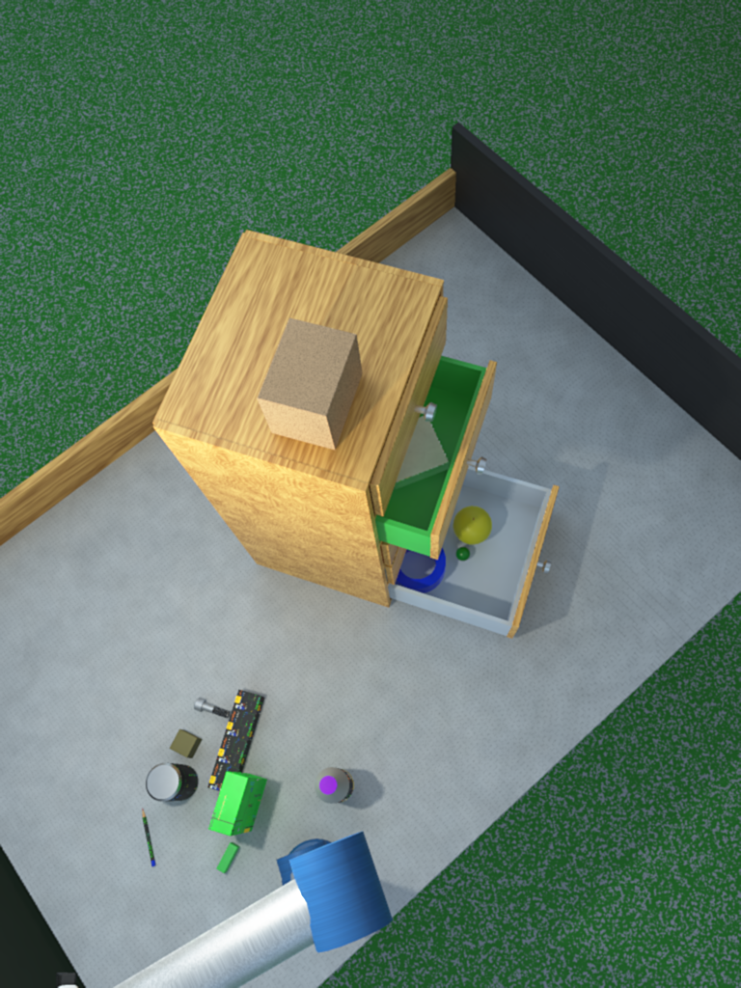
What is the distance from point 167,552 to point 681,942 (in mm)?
1582

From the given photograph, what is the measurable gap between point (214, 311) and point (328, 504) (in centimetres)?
31.0

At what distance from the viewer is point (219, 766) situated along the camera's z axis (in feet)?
5.030

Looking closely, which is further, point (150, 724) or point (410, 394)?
point (150, 724)

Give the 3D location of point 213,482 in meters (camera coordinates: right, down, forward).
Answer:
(-0.237, -0.017, 1.216)

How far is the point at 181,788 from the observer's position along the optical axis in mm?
1458

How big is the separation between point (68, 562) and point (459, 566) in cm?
83.9

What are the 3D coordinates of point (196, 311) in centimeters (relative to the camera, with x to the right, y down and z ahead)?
(-59.0, -61.9, 272.6)

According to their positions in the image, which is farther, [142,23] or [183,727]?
[142,23]

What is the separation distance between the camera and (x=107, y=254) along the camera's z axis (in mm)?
2831

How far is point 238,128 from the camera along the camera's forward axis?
2.989 metres

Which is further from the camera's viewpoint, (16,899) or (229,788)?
(16,899)

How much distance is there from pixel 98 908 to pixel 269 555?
0.724 metres

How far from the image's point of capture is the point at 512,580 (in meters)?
1.643

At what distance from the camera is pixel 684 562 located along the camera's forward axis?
5.402ft

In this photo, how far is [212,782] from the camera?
1524 millimetres

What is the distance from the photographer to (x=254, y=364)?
108.1 centimetres
